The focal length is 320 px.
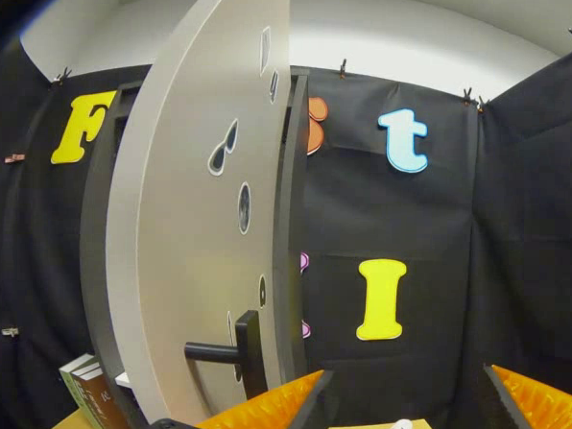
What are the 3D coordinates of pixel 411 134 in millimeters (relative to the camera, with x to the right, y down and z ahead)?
(415, -322, 979)

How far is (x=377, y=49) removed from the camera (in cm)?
106.4

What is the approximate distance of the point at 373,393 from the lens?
2.868 feet

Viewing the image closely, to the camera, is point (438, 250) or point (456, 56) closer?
point (438, 250)

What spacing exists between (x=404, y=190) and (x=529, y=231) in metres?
0.431

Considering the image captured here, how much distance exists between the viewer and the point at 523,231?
689 mm

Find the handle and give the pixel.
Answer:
(237, 353)

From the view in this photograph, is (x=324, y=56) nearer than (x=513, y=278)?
No

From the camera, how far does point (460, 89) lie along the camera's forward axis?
41.71 inches

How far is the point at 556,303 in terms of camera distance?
0.519 m

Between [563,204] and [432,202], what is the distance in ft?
1.495

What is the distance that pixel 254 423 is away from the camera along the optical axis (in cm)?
9.3

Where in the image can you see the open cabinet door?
[200,218]

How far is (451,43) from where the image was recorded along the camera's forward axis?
110.0cm

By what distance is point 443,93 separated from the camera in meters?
1.030

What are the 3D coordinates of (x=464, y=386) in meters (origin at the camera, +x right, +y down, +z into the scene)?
(0.592, 0.726, 0.825)

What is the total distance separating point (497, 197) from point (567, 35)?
4.407ft

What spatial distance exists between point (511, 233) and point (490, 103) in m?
0.598

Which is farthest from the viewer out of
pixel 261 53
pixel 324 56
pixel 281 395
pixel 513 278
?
pixel 324 56
